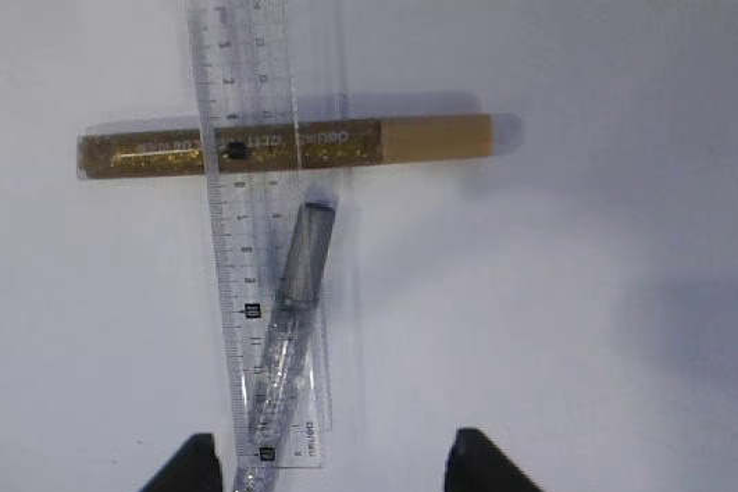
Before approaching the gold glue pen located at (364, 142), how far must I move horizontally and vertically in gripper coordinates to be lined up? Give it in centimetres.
Go 1.3cm right and 3.4cm up.
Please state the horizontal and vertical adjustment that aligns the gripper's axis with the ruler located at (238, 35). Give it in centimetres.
It's 2.4cm left and 6.3cm up.
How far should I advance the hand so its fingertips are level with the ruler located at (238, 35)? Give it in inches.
4.6in more.
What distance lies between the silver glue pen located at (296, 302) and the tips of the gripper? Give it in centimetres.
roughly 10.2cm
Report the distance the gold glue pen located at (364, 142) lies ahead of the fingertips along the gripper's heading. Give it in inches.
Around 4.1in to go.
